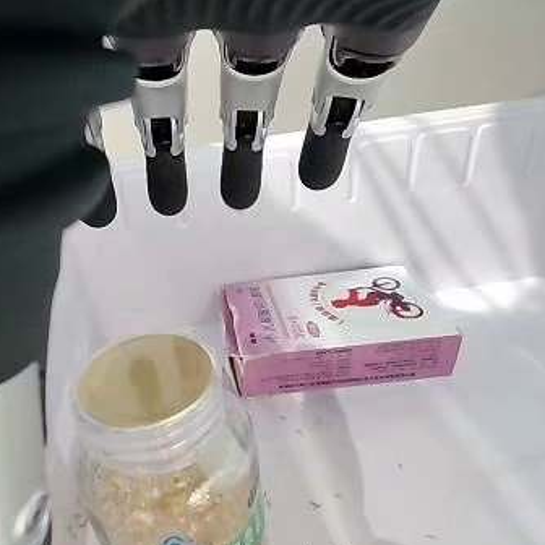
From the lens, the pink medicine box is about 10 in away.
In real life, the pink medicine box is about 4 in long.
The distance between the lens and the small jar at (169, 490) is 5 in.
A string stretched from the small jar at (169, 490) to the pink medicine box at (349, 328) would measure 6 in.
